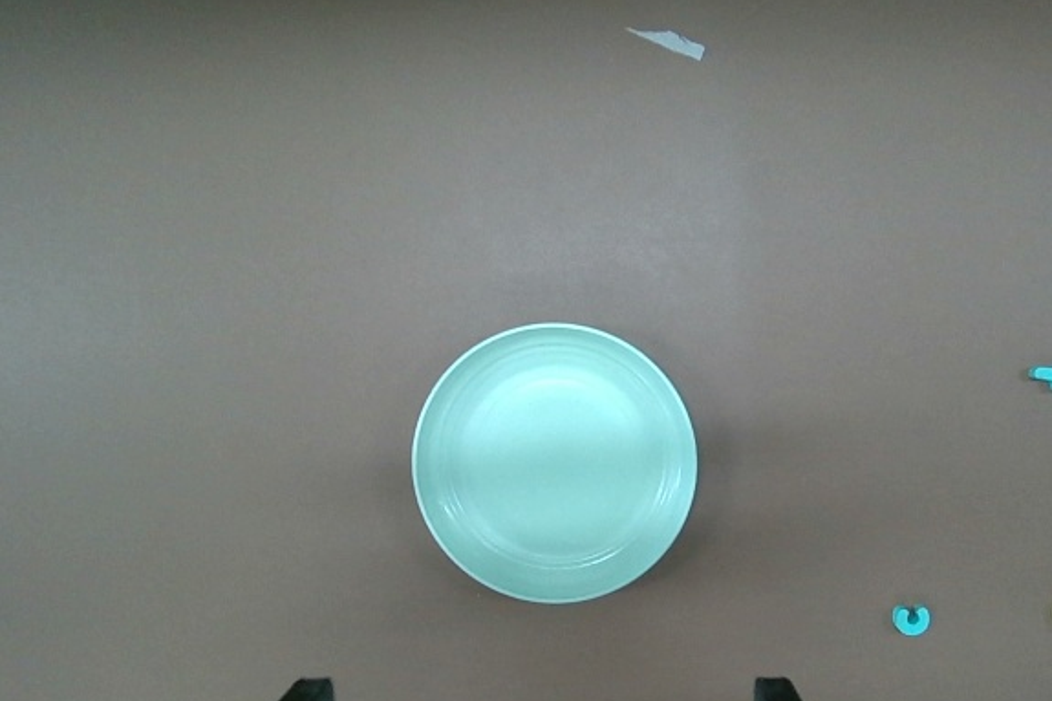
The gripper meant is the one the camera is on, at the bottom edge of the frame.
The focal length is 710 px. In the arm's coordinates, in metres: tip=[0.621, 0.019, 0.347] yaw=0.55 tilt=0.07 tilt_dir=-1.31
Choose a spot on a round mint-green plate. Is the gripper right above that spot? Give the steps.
Round mint-green plate: at (555, 452)
Where the gripper would land: (586, 436)
Offset right in the picture ≈ -0.023 m
Offset up in the picture ≈ -0.011 m
Picture right, in the arm's axes = (cos(yaw), sin(yaw)) = (cos(0.55), sin(0.55)) = (0.853, 0.523)
Picture up, in the arm's axes = (-sin(yaw), cos(yaw)) = (-0.523, 0.853)
Move = offset right × picture right + offset up × picture up = -0.023 × (0.853, 0.523) + (-0.011) × (-0.523, 0.853) = (-0.014, -0.021) m
Goal = tip + move = (0.621, 0.019) + (-0.014, -0.021) = (0.607, -0.002) m
Distance to move = √((-0.014)² + (-0.021)²) = 0.025 m
Lined up (within 0.02 m)? 0.025 ≥ 0.02, so no
